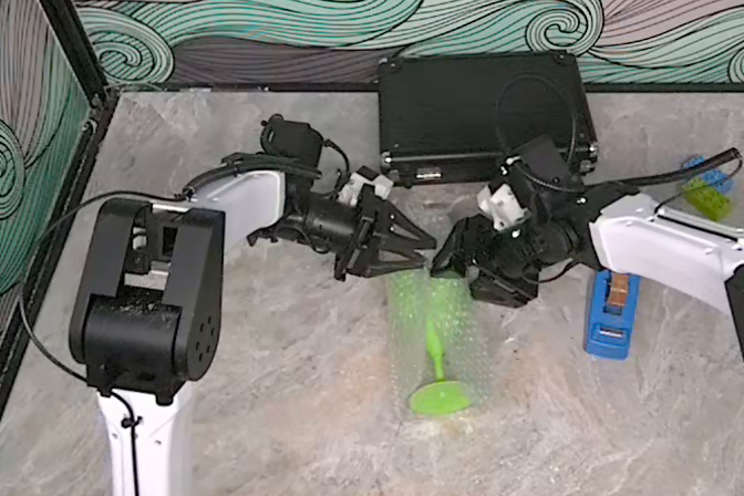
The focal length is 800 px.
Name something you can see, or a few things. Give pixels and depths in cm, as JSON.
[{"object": "black case", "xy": [486, 134], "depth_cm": 81.6}]
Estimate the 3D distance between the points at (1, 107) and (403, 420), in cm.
64.2
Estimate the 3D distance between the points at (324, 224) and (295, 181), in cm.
8.5
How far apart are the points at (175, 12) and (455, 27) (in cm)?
41.1
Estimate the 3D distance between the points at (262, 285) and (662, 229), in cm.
55.1
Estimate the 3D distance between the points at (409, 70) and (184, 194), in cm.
59.4
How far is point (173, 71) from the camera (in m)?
1.263
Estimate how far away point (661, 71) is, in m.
1.260
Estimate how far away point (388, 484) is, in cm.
85.9
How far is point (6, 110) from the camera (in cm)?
103.7
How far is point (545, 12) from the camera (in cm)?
119.3
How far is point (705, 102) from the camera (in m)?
1.234
